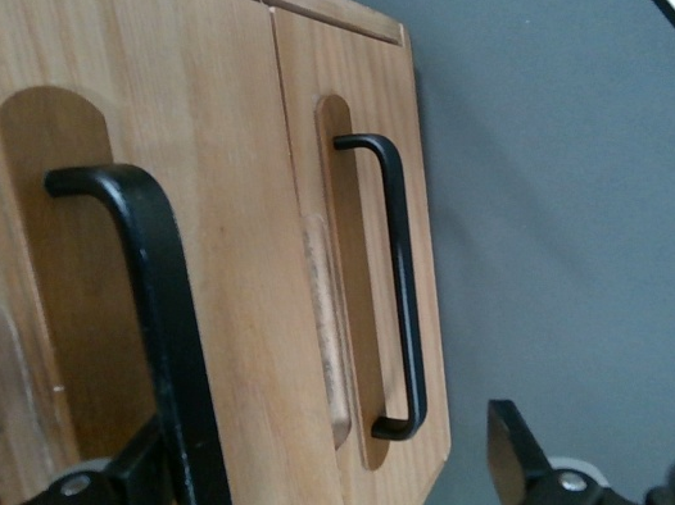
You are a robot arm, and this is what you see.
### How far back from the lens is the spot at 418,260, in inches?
Approx. 14 inches.

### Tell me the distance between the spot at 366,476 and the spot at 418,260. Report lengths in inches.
Approx. 6 inches.

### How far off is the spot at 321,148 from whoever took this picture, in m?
Approx. 0.25 meters.

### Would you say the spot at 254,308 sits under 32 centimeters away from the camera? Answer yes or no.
Yes.

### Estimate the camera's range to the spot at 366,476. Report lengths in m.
Approx. 0.28 meters.

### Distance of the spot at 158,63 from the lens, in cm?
Approx. 17 centimeters.

